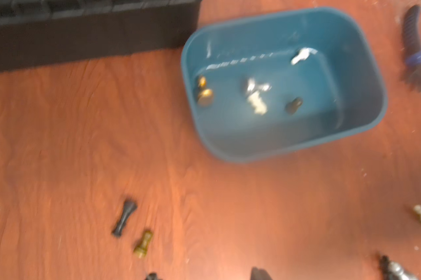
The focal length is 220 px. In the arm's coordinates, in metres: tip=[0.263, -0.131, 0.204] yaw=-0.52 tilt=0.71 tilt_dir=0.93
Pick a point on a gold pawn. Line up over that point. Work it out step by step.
Gold pawn: at (143, 243)
Going straight down, the gripper lands at: (194, 229)
Gap right in the picture ≈ -0.062 m
Gap up in the picture ≈ -0.015 m
Picture right, in the arm's axes = (cos(yaw), sin(yaw)) = (cos(-0.52), sin(-0.52)) = (0.868, -0.497)
Picture up, in the arm's axes = (-sin(yaw), cos(yaw)) = (0.497, 0.868)
Move = gap right × picture right + gap up × picture up = -0.062 × (0.868, -0.497) + (-0.015) × (0.497, 0.868) = (-0.061, 0.018) m
New position = tip + move = (0.263, -0.131) + (-0.061, 0.018) = (0.202, -0.113) m
Length of the move = √((-0.061)² + 0.018²) = 0.064 m
Lined up already (within 0.02 m)? 0.064 ≥ 0.02, so no
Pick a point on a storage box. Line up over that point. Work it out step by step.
Storage box: at (240, 145)
Going straight down, the gripper lands at: (194, 229)
Gap right in the picture ≈ 0.063 m
Gap up in the picture ≈ 0.104 m
Picture right, in the arm's axes = (cos(yaw), sin(yaw)) = (cos(-0.52), sin(-0.52)) = (0.868, -0.497)
Picture up, in the arm's axes = (-sin(yaw), cos(yaw)) = (0.497, 0.868)
Move = gap right × picture right + gap up × picture up = 0.063 × (0.868, -0.497) + 0.104 × (0.497, 0.868) = (0.106, 0.059) m
New position = tip + move = (0.263, -0.131) + (0.106, 0.059) = (0.369, -0.072) m
Length of the move = √(0.106² + 0.059²) = 0.121 m
Lined up already (within 0.02 m)? 0.121 ≥ 0.02, so no
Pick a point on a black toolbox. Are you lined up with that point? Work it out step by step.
Black toolbox: at (35, 35)
Going straight down, the gripper lands at: (194, 229)
Gap right in the picture ≈ -0.187 m
Gap up in the picture ≈ 0.204 m
Picture right, in the arm's axes = (cos(yaw), sin(yaw)) = (cos(-0.52), sin(-0.52)) = (0.868, -0.497)
Picture up, in the arm's axes = (-sin(yaw), cos(yaw)) = (0.497, 0.868)
Move = gap right × picture right + gap up × picture up = -0.187 × (0.868, -0.497) + 0.204 × (0.497, 0.868) = (-0.061, 0.270) m
New position = tip + move = (0.263, -0.131) + (-0.061, 0.270) = (0.202, 0.139) m
Length of the move = √((-0.061)² + 0.270²) = 0.277 m
Lined up (within 0.02 m)? 0.277 ≥ 0.02, so no
